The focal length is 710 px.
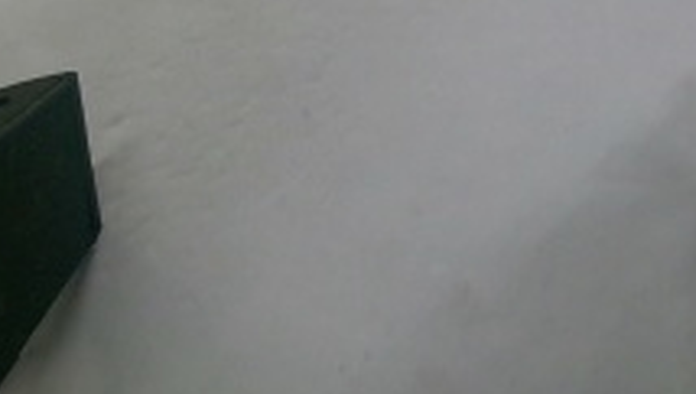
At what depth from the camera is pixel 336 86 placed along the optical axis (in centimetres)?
10.5

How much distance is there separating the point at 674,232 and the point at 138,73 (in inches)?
3.20

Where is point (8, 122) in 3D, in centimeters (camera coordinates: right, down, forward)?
(-3.5, -0.8, 7.4)

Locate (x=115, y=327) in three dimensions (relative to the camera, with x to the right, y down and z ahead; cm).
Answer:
(-3.0, 1.7, 9.5)

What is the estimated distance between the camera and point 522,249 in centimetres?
9.7

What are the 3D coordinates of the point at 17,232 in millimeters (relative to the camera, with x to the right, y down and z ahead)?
(-34, 3, 75)

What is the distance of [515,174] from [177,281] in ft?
0.161

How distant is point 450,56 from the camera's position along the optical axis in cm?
10.6

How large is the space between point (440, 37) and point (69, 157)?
56 millimetres

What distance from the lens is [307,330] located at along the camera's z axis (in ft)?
0.309

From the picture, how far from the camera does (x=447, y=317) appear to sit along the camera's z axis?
94mm

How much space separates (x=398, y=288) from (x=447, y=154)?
0.067ft

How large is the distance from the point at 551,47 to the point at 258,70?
0.045m

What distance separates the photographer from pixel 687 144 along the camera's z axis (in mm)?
101

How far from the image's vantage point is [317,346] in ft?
0.307

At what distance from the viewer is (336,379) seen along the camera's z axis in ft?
0.303

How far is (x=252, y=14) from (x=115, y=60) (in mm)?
22

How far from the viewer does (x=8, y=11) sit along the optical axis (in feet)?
0.362
